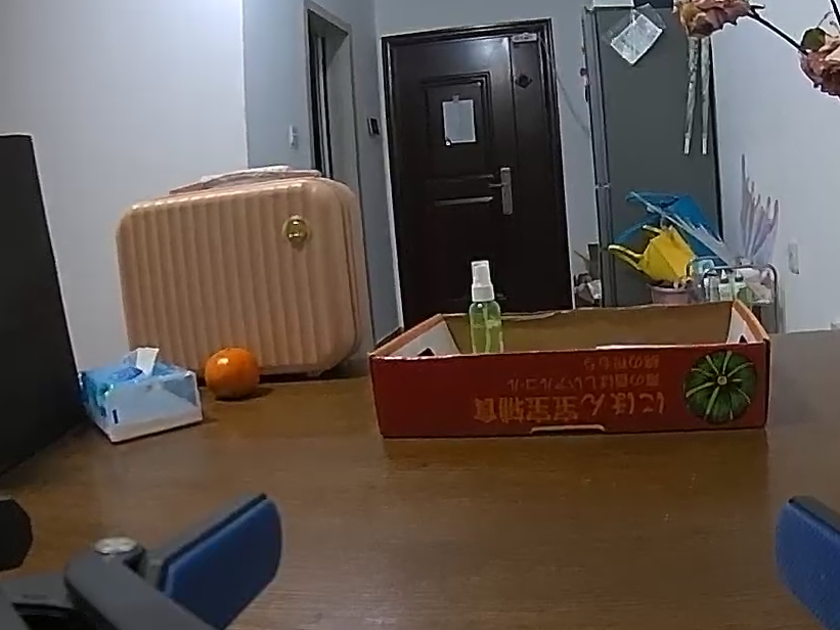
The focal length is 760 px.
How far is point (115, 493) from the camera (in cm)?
52.6
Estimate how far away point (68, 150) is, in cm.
301.2
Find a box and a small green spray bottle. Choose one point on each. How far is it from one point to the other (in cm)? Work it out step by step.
Box: pixel (577, 370), depth ≈ 60.2 cm
Small green spray bottle: pixel (486, 315), depth ≈ 79.3 cm
Offset across the image ≈ 9.4 cm
Depth offset = 79.3 - 60.2 = 19.1 cm
Distance = √(offset across the image² + depth offset²) = √(9.4² + 19.1²) = 21.3 cm
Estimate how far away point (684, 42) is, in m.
3.27
